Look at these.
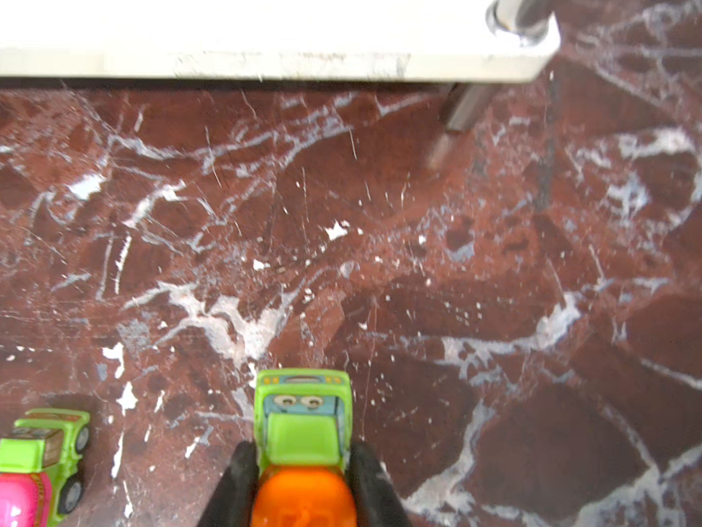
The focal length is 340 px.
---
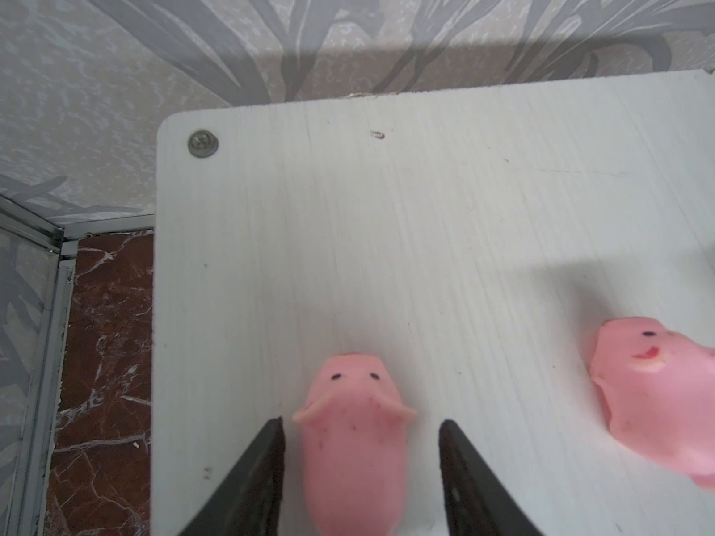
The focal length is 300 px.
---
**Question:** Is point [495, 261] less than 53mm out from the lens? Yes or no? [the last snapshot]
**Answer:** No

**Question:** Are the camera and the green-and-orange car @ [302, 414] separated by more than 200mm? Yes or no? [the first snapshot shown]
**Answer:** No

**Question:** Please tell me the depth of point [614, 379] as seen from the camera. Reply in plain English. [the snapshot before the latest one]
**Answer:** It's 209mm away.

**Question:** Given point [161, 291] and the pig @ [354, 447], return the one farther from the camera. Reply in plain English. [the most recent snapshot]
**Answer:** Probably point [161, 291].

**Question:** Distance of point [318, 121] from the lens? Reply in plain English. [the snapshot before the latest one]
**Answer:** About 228mm.

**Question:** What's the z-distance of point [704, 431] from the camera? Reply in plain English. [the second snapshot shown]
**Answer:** It's 88mm away.

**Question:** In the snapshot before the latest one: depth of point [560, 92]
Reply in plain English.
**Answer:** Looks like 266mm.

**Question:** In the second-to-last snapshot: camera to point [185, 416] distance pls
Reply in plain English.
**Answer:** 164mm or so.

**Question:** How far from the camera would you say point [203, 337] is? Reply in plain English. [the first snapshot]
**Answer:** Approximately 176mm.

